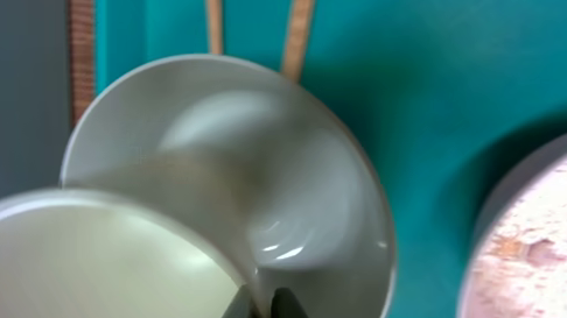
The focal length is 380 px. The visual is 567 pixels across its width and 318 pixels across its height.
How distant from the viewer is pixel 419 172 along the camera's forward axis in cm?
14.8

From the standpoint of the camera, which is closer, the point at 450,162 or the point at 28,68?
the point at 450,162

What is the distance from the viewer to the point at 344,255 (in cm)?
14.8

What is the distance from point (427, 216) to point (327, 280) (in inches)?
1.84

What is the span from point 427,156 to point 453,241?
1.40 inches

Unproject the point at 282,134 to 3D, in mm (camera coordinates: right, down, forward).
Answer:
(0, -9, 149)

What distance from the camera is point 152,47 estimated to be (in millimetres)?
164

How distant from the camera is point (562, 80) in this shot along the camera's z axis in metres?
0.13

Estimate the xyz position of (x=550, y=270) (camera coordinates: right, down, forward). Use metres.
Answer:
(0.093, 0.039, 0.134)

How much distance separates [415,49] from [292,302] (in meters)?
0.10

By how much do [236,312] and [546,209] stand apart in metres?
0.11

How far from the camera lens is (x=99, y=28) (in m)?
0.16

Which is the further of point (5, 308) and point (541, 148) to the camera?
point (541, 148)

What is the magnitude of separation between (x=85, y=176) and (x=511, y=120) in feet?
0.52

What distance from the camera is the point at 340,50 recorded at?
14.5 cm

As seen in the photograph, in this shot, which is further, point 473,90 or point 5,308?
point 473,90

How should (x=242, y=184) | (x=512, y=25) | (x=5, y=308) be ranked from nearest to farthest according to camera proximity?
(x=5, y=308) < (x=512, y=25) < (x=242, y=184)

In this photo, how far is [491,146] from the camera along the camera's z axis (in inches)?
5.51

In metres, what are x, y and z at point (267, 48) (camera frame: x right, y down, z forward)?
(-0.006, -0.044, 0.151)

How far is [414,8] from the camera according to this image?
13.7 centimetres

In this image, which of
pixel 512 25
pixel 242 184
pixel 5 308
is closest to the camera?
pixel 5 308

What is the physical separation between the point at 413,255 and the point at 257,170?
7.2cm

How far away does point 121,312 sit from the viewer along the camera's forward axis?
0.12 metres
